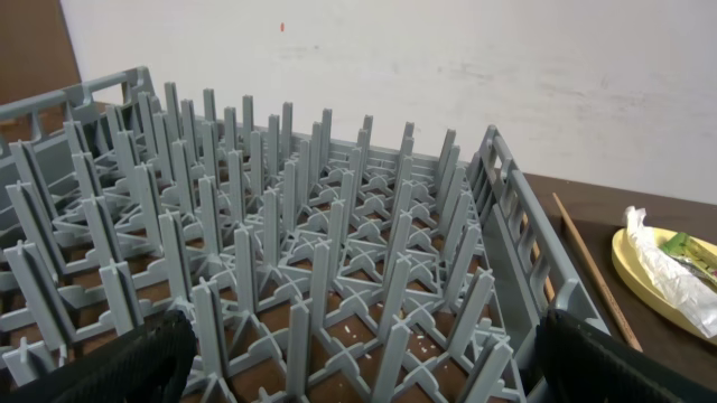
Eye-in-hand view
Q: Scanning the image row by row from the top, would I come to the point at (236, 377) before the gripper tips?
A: no
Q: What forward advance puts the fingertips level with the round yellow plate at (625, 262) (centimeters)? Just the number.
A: 24.7
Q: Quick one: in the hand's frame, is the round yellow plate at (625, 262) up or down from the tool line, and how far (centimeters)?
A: down 15.5
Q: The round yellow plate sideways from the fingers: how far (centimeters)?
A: right 28.3
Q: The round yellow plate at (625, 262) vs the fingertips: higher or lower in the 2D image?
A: higher
